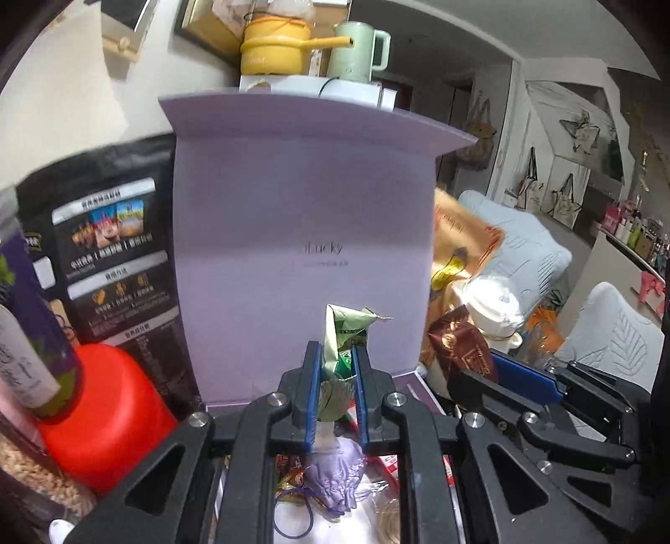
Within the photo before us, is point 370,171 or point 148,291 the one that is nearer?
point 148,291

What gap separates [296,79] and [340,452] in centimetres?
89.3

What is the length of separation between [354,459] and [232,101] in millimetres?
288

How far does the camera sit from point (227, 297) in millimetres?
179

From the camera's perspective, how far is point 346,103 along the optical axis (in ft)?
0.423

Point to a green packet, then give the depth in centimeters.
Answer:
(346, 335), 11.9 centimeters

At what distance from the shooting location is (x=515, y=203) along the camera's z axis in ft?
4.945

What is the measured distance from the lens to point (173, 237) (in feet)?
0.512

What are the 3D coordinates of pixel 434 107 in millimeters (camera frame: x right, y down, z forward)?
(1268, -2211, 2490)

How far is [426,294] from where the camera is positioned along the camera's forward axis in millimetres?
240

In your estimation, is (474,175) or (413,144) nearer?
(413,144)

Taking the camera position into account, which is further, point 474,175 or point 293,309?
point 474,175

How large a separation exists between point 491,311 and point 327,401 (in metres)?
0.196

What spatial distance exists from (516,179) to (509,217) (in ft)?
4.454

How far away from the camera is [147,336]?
0.532 ft

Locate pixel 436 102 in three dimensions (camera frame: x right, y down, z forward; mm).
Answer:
(1281, -2247, 2426)

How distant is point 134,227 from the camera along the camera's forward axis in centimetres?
13.7

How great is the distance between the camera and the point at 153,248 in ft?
0.493
